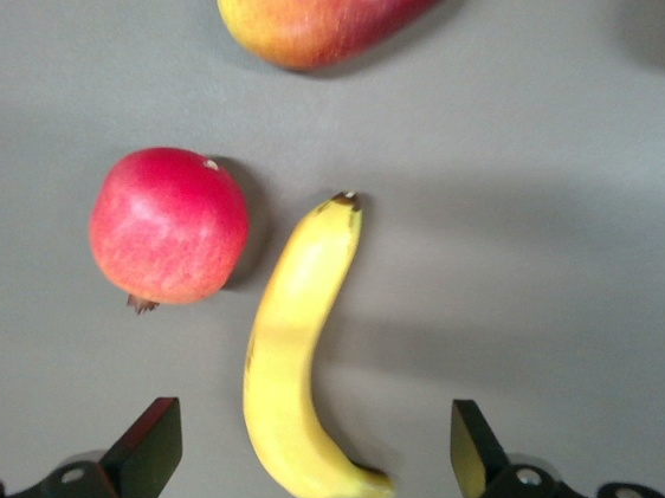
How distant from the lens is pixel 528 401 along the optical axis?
0.887ft

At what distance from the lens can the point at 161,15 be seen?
25.8 cm

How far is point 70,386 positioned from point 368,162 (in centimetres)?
24.9

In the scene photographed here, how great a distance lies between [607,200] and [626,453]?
15.4cm

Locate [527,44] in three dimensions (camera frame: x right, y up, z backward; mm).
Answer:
(101, 107, -235)

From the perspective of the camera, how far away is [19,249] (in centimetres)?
29.7

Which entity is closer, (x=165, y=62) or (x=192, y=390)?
(x=165, y=62)

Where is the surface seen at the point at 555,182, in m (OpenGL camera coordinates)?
(0.122, 0.036, -0.246)

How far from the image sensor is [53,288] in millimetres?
299

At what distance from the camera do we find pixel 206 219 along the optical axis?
0.213 meters

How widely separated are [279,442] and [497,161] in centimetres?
19.8

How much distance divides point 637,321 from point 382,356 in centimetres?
14.6

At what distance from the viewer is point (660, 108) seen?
0.231m

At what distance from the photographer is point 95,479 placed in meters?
0.105

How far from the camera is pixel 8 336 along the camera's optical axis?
1.018 ft

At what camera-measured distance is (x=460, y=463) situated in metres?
0.135

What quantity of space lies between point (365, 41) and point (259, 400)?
19.2 cm

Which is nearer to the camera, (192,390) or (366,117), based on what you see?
(366,117)

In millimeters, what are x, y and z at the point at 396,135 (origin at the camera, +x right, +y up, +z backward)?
(36, 63, -253)

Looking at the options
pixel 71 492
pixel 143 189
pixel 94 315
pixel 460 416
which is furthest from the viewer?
pixel 94 315

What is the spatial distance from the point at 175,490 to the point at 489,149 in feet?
0.992

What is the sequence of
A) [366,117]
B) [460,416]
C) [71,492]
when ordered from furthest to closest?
[366,117] → [460,416] → [71,492]

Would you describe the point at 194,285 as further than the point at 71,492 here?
Yes
